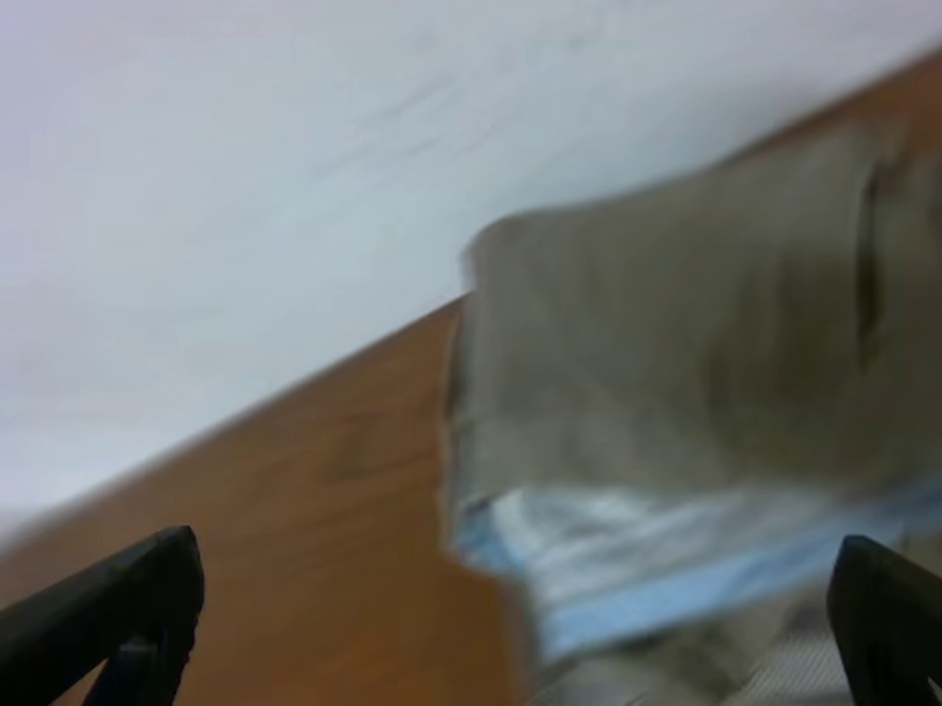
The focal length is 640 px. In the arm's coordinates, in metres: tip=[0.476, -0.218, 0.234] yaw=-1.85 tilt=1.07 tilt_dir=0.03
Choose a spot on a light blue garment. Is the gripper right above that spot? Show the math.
Light blue garment: pixel (756, 559)
Where the gripper would land: (766, 684)
Error right in the image ≈ 0.010 m
Error up in the image ≈ 0.039 m
Image right, in the arm's axes = (cos(yaw), sin(yaw)) = (cos(-1.85), sin(-1.85)) = (-0.276, -0.961)
Image up, in the arm's axes = (-sin(yaw), cos(yaw)) = (0.961, -0.276)
Move = error right * image right + error up * image up = 0.010 * (-0.276, -0.961) + 0.039 * (0.961, -0.276) = (0.035, -0.020) m
Goal = tip + move = (0.476, -0.218) + (0.035, -0.020) = (0.511, -0.238) m
Length of the move = sqrt(0.035^2 + (-0.020)^2) = 0.040 m
Lined up (within 0.02 m)? 0.040 >= 0.02, so no
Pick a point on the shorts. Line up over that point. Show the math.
Shorts: pixel (738, 336)
Where the gripper would land: (766, 684)
Error right in the image ≈ 0.020 m, ignoring height (the point only appears left of the landing spot because of the viewpoint)
Error up in the image ≈ 0.138 m
Image right, in the arm's axes = (cos(yaw), sin(yaw)) = (cos(-1.85), sin(-1.85)) = (-0.276, -0.961)
Image up, in the arm's axes = (-sin(yaw), cos(yaw)) = (0.961, -0.276)
Move = error right * image right + error up * image up = 0.020 * (-0.276, -0.961) + 0.138 * (0.961, -0.276) = (0.127, -0.057) m
Goal = tip + move = (0.476, -0.218) + (0.127, -0.057) = (0.603, -0.275) m
Length of the move = sqrt(0.127^2 + (-0.057)^2) = 0.139 m
Lined up already (within 0.02 m)? 0.139 >= 0.02, so no
